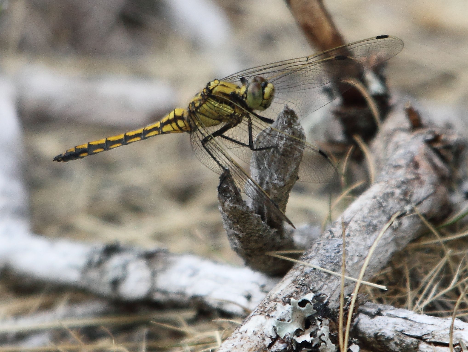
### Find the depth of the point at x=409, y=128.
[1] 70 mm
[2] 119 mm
[2]

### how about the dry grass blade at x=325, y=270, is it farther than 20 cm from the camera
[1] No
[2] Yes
[1]

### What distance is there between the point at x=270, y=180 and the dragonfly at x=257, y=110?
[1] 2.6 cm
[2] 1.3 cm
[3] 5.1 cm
[1]

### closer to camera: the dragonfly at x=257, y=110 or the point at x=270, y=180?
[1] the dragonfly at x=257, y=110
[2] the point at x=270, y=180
[2]

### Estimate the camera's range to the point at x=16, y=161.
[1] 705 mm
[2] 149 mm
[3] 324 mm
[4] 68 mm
[2]

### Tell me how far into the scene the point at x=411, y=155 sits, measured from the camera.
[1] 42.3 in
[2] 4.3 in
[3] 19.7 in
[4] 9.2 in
[2]

